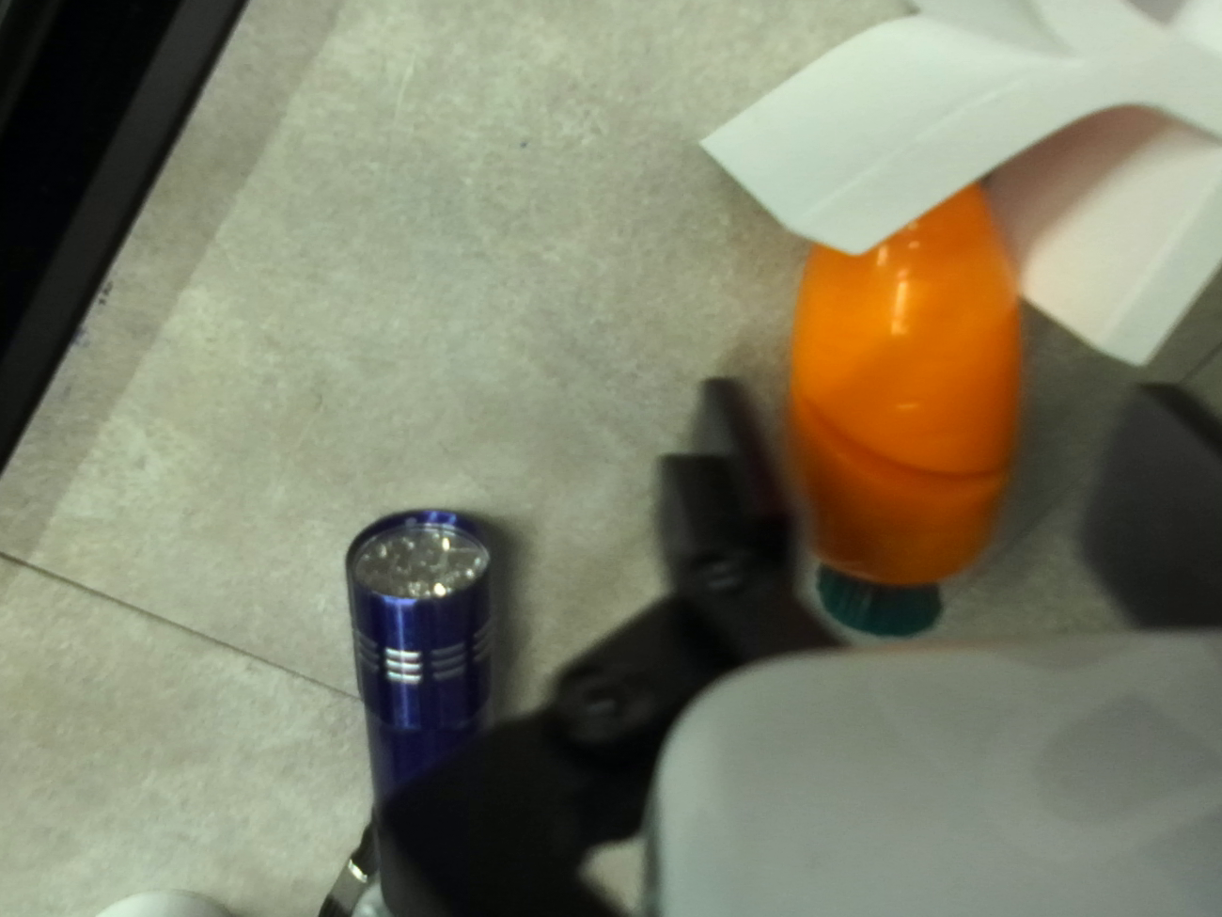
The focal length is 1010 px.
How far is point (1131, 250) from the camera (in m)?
0.131
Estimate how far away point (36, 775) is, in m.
0.202
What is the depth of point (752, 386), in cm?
17.5
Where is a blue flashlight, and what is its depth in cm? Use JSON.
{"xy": [419, 624], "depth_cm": 16.2}
